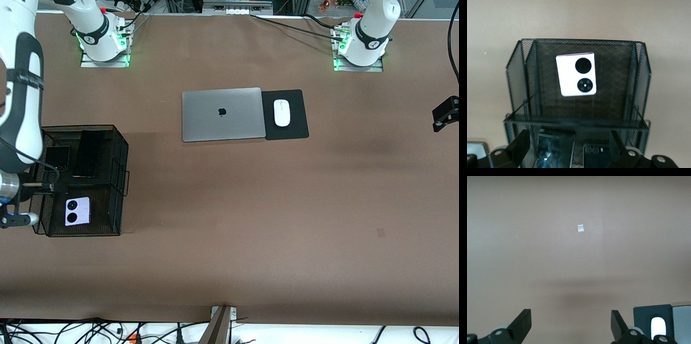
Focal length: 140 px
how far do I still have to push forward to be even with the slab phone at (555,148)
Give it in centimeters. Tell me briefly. Roughly 9.0cm.
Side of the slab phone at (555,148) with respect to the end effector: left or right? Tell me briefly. Easy: left.
